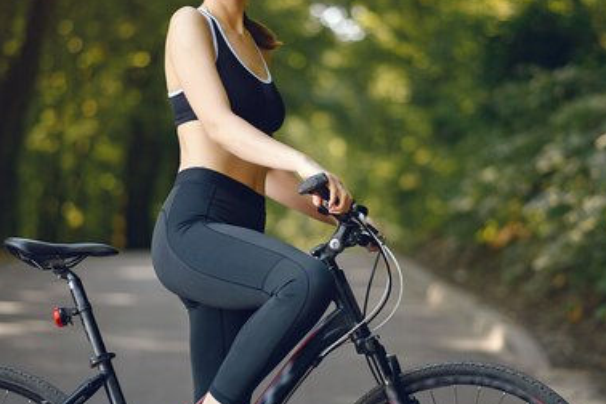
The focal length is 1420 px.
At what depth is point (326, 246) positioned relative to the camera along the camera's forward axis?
12.4 feet

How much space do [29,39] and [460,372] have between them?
20.8 meters

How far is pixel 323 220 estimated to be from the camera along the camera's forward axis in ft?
13.1

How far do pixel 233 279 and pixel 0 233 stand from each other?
70.2ft

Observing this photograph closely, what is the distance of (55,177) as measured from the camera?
3454cm

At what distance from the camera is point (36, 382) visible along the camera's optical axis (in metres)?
3.85

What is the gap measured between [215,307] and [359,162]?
35.9m

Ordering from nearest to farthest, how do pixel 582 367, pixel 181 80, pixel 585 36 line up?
pixel 181 80 < pixel 582 367 < pixel 585 36

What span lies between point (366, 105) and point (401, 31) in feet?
15.3

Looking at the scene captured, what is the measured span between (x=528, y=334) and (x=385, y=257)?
733 centimetres

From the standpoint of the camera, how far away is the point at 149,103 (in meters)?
33.2

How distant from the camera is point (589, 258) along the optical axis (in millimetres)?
11238

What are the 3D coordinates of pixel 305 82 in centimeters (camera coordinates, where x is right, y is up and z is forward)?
(6, 285, 3376)

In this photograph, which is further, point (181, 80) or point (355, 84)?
point (355, 84)

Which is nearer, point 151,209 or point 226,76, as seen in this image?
point 226,76

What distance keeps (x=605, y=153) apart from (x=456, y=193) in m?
6.62

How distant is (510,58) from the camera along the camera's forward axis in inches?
673

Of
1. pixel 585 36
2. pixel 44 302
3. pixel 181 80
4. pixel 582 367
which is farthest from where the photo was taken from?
pixel 585 36

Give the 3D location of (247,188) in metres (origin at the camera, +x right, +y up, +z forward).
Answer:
(-0.15, 0.04, 3.96)

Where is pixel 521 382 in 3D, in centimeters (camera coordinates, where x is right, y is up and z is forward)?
(57, -47, 373)

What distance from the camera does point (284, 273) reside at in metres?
3.68

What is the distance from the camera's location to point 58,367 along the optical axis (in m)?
9.04

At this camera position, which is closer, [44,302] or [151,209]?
[44,302]
